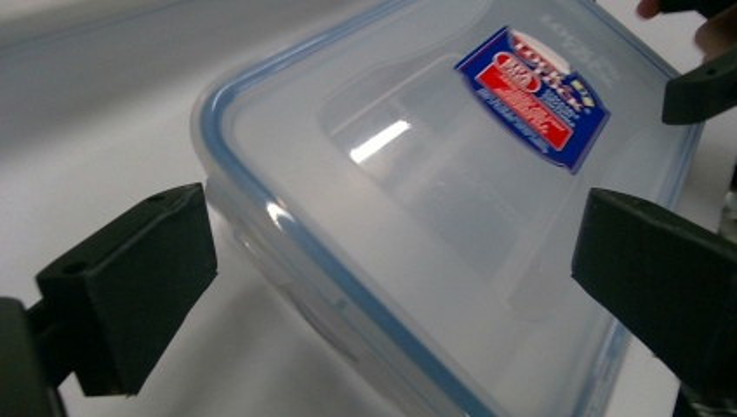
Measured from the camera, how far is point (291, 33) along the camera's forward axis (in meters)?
0.205

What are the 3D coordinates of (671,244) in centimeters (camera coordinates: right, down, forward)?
(5.5, 0.6, 6.8)

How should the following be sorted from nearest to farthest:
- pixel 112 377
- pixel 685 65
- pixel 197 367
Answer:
pixel 112 377 < pixel 197 367 < pixel 685 65

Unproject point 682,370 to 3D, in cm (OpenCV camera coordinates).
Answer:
(5.7, 2.9, 6.8)

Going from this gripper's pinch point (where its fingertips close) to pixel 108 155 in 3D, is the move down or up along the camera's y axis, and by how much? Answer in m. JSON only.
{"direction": "up", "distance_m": 0.023}

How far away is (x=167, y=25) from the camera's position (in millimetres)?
181

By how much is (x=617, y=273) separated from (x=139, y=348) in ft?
0.311

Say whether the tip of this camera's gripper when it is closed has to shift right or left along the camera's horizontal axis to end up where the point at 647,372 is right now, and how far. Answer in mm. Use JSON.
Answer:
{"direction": "right", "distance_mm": 126}

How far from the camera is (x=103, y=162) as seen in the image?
5.67 inches

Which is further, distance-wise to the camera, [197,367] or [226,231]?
[226,231]

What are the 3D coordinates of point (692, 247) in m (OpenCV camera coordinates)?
(0.056, 0.007, 0.065)

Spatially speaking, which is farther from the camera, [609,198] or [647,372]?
[647,372]

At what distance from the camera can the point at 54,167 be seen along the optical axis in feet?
0.452

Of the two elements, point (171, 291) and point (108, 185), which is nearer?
point (171, 291)

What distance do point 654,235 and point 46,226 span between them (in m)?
0.175

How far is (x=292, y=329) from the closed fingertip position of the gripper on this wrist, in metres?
0.064

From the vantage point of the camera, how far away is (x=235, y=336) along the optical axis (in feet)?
0.435

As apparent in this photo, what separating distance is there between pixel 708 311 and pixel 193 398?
0.135m

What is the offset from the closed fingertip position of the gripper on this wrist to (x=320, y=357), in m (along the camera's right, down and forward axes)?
(-0.027, 0.053, 0.027)

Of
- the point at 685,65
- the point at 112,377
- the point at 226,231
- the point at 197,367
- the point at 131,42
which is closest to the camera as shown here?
the point at 112,377

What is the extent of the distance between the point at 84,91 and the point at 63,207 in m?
0.053

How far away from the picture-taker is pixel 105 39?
6.56 inches

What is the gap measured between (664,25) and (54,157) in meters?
0.495

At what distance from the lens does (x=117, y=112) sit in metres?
0.154

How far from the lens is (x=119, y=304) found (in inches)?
2.39

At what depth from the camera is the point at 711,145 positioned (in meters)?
0.301
